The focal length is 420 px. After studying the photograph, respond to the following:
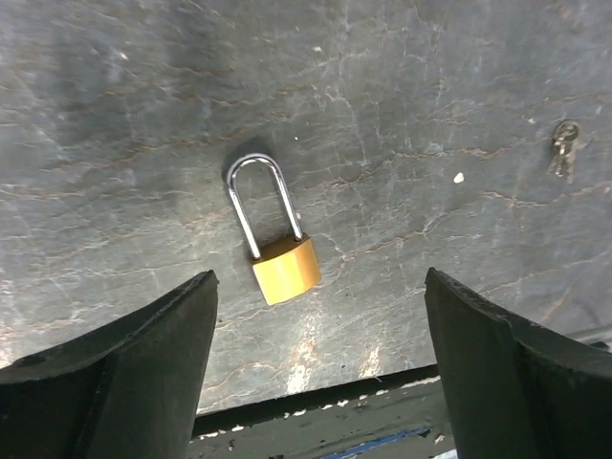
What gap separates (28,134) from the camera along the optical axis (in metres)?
0.137

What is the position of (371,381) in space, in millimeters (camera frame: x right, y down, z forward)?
(47, 107, 290)

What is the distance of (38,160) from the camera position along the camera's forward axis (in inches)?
5.60

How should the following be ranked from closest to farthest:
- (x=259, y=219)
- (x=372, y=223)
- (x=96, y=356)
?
(x=96, y=356)
(x=259, y=219)
(x=372, y=223)

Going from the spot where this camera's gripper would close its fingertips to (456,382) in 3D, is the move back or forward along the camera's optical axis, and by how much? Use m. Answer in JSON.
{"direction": "back", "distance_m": 0.037}

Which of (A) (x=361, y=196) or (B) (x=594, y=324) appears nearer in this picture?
(A) (x=361, y=196)

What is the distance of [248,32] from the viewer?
5.85 inches

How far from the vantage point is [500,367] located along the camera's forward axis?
3.31 inches

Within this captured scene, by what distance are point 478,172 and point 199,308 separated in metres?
0.177

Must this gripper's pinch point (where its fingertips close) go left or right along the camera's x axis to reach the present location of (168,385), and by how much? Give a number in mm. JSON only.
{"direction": "left", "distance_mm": 39}

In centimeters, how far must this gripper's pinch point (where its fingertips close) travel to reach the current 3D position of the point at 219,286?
6.7

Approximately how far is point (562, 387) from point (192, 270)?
154mm

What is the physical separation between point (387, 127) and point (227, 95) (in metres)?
0.076

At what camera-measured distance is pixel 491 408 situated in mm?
89

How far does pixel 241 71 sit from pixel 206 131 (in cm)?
2.6

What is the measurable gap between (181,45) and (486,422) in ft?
0.474

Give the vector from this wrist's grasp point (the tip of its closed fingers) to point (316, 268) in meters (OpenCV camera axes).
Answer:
(-0.001, 0.000, 0.052)

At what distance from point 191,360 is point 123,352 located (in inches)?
1.65

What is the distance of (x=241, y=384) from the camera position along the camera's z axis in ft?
0.770

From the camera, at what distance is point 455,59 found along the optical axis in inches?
7.44

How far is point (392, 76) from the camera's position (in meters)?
0.180

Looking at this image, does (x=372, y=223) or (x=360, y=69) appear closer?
(x=360, y=69)

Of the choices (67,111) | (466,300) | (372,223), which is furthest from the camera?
(372,223)

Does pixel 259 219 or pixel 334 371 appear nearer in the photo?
pixel 259 219

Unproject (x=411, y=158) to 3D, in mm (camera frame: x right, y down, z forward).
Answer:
(53, -36, 207)

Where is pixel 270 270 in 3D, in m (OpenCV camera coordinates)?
(-0.016, 0.018, 0.189)

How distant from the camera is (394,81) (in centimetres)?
18.2
